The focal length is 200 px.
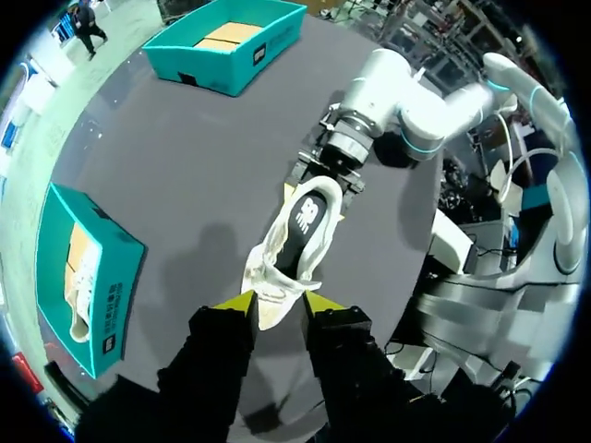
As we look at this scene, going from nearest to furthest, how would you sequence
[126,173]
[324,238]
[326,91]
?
[324,238]
[126,173]
[326,91]

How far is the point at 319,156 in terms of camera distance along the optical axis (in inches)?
12.89

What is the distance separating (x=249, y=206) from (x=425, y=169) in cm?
48.8

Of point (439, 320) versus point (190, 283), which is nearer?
point (190, 283)

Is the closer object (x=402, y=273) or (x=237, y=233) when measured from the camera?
(x=237, y=233)

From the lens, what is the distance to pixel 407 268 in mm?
408

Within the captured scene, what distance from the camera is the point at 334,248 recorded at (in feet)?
1.280

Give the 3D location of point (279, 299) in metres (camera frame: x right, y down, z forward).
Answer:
(-0.016, 0.132, 0.308)

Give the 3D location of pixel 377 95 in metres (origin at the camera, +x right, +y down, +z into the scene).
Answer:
(0.151, -0.213, 0.258)

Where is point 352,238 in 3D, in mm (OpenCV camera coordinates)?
(134, 38, 397)

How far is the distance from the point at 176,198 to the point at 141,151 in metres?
0.172

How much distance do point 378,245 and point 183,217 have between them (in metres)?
0.421

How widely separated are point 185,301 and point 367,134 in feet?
1.542

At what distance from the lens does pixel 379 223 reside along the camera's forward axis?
1.344 feet

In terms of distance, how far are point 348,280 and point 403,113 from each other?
1.151 feet

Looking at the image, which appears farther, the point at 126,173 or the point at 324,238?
the point at 126,173

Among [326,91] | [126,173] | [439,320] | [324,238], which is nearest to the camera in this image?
[324,238]

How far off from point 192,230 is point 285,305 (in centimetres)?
22.9

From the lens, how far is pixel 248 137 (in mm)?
389

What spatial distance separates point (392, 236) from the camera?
41.1 centimetres

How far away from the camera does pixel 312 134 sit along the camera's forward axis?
40.9cm

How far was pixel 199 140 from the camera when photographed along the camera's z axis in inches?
14.72

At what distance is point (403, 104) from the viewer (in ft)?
0.874
